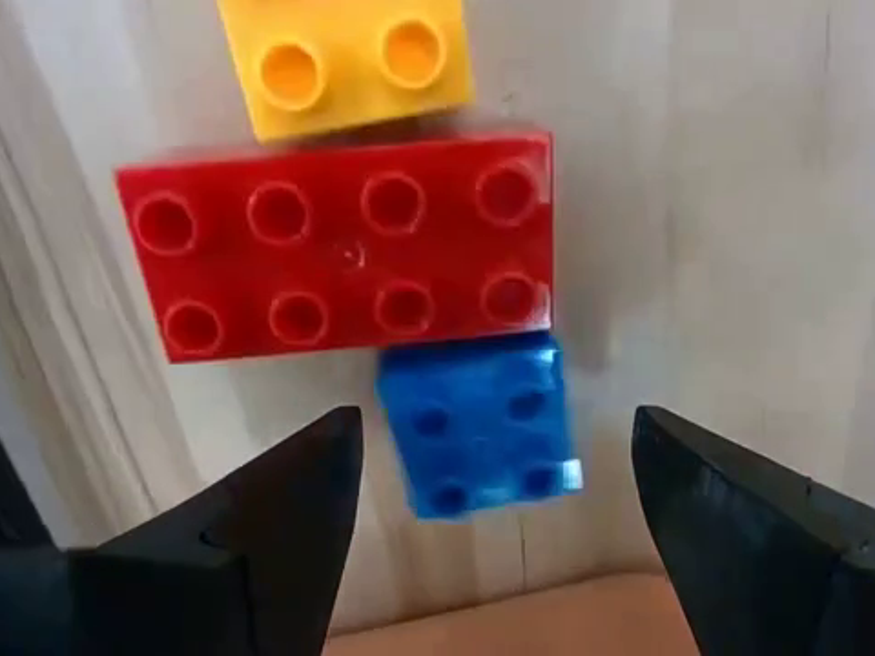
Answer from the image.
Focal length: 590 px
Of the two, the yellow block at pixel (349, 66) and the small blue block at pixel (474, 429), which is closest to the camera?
It's the yellow block.

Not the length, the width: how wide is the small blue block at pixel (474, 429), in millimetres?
Approximately 29 mm.

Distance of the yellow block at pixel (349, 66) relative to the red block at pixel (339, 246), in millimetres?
approx 24 mm

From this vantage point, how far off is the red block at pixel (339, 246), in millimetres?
Estimated at 85 mm.

